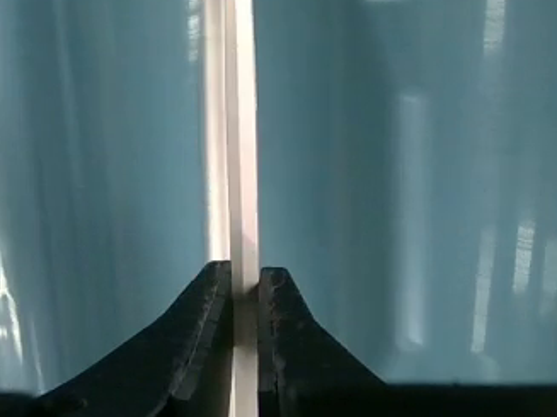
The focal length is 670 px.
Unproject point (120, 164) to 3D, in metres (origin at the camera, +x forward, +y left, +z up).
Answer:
(0.251, 0.060, 0.017)

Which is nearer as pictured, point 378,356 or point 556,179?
point 378,356

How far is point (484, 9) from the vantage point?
278 mm

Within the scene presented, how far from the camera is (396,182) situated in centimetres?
22.1

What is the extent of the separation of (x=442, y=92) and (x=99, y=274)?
158 millimetres

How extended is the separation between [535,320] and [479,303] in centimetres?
2.8

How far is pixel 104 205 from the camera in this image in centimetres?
24.4

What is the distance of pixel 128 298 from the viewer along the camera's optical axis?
0.263 metres

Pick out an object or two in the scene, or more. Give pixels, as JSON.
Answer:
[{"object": "slim white utensil", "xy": [239, 39]}]

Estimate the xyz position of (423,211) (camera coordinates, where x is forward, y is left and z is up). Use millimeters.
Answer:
(224, -49, -1)

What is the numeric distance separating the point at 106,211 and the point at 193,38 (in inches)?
3.00

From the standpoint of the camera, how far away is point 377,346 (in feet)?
0.796

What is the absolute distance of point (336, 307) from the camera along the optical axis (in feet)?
0.897

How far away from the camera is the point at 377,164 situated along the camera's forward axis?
22.8 cm

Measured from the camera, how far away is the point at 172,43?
10.21 inches

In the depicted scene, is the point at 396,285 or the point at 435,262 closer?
the point at 396,285

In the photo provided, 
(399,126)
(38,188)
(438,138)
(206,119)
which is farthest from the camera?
(438,138)

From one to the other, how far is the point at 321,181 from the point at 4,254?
12.5 centimetres
